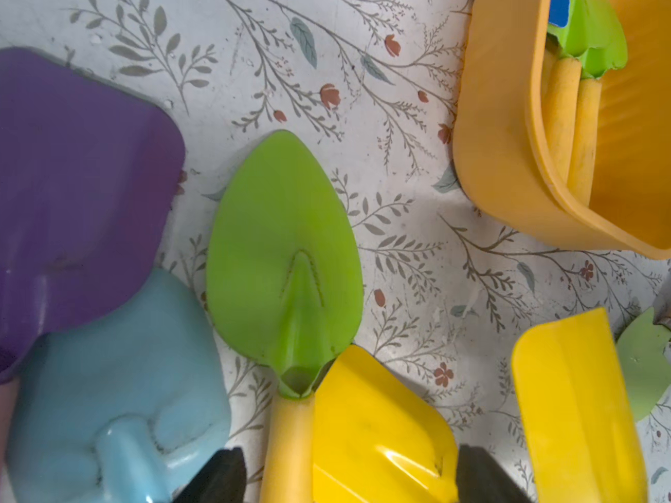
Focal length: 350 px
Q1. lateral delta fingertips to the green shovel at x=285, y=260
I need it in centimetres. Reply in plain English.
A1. Seen from the wrist camera, the green shovel at x=285, y=260 is offset from the fingertips by 2.4cm to the left.

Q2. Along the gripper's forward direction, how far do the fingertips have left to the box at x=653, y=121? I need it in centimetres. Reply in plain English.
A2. The fingertips would draw even with the box at x=653, y=121 after a forward move of 20.3cm.

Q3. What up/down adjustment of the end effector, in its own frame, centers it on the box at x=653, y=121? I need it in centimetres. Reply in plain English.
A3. Seen from the wrist camera, the box at x=653, y=121 sits off the gripper axis vertically, at 6.5cm up.

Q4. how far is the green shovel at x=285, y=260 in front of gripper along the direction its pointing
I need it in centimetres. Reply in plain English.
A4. The green shovel at x=285, y=260 lies ahead of the gripper tips, along the gripper axis, by 6.6cm.

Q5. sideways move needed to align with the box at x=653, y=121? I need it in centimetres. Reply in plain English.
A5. Taken left-right from the claw, the box at x=653, y=121 is located 22.1cm to the right.

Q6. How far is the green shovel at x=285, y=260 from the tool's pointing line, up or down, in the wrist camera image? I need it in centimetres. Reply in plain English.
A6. Viewed through the wrist-mounted camera, the green shovel at x=285, y=260 is displaced vertically from the gripper's boresight by 2.7cm up.

